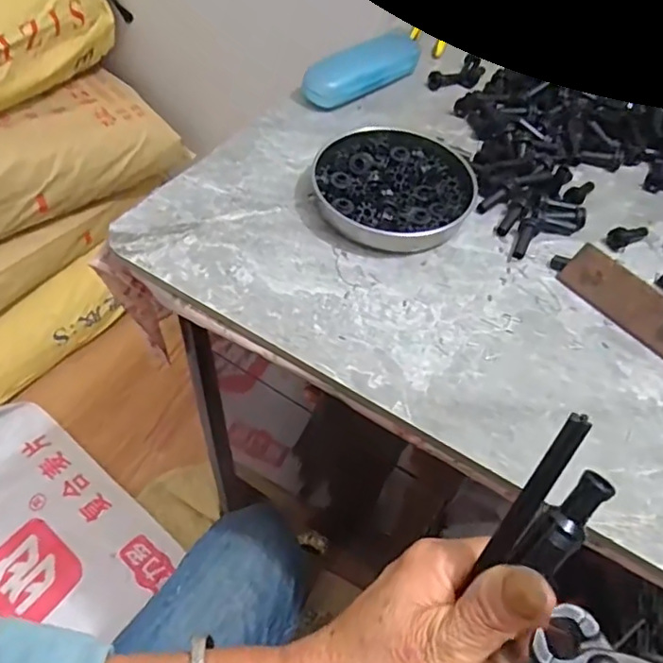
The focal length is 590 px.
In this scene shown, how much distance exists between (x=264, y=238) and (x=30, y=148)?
776 millimetres

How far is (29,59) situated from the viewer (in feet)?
3.372

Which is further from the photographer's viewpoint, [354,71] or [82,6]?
[82,6]

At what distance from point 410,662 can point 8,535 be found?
1.081 metres

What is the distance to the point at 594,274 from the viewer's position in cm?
46.8

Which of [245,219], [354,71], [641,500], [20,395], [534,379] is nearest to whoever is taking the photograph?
[641,500]

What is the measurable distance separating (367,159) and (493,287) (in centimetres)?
15.9

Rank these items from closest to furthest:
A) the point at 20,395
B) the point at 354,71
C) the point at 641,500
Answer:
1. the point at 641,500
2. the point at 354,71
3. the point at 20,395

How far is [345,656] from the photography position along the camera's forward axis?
0.779ft

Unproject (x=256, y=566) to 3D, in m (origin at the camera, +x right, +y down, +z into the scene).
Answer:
(-0.071, 0.221, 0.553)

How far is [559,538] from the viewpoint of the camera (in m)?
0.234

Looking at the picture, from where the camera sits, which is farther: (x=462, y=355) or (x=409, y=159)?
(x=409, y=159)

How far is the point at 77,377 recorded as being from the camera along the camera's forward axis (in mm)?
1290

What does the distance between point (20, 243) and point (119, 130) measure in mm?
302

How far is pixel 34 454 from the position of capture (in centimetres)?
116.9

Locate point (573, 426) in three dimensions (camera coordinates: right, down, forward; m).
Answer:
(0.087, 0.034, 0.212)

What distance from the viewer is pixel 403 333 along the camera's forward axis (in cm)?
44.0

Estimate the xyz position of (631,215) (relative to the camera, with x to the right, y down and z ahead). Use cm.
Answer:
(27.6, -10.7, 54.1)

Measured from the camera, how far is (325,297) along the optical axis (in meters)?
0.455

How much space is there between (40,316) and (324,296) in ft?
3.107

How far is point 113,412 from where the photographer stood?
4.167 feet

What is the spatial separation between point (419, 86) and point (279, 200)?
246 millimetres

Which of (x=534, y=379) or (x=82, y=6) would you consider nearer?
(x=534, y=379)
